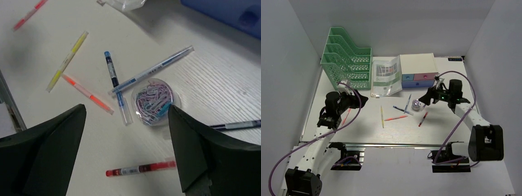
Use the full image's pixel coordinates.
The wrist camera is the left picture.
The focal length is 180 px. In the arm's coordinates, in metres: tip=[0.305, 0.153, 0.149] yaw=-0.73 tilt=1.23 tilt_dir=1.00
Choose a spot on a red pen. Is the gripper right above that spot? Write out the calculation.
Red pen: pixel (141, 168)
Spot straight below the gripper: (158, 123)
Offset right in the picture: about -0.037 m
Offset up in the picture: about -0.061 m
Picture right, in the arm's axes = (cos(yaw), sin(yaw)) = (cos(-0.73), sin(-0.73)) = (0.745, -0.667)
Picture up, in the arm's axes = (-sin(yaw), cos(yaw)) = (0.667, 0.745)
Move = offset right * picture right + offset up * picture up = -0.037 * (0.745, -0.667) + (-0.061) * (0.667, 0.745) = (-0.068, -0.021) m
Goal = tip + move = (0.305, 0.153) + (-0.068, -0.021) = (0.237, 0.132) m
Length of the move = sqrt((-0.068)^2 + (-0.021)^2) = 0.071 m
Lined up (within 0.02 m)? 0.071 >= 0.02, so no
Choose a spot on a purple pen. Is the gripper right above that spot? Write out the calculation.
Purple pen: pixel (245, 124)
Spot straight below the gripper: (158, 123)
Offset right in the picture: about 0.102 m
Offset up in the picture: about -0.004 m
Picture right, in the arm's axes = (cos(yaw), sin(yaw)) = (cos(-0.73), sin(-0.73)) = (0.745, -0.667)
Picture up, in the arm's axes = (-sin(yaw), cos(yaw)) = (0.667, 0.745)
Move = offset right * picture right + offset up * picture up = 0.102 * (0.745, -0.667) + (-0.004) * (0.667, 0.745) = (0.073, -0.071) m
Goal = tip + move = (0.305, 0.153) + (0.073, -0.071) = (0.378, 0.082) m
Length of the move = sqrt(0.073^2 + (-0.071)^2) = 0.102 m
Lined up (within 0.02 m)? 0.102 >= 0.02, so no
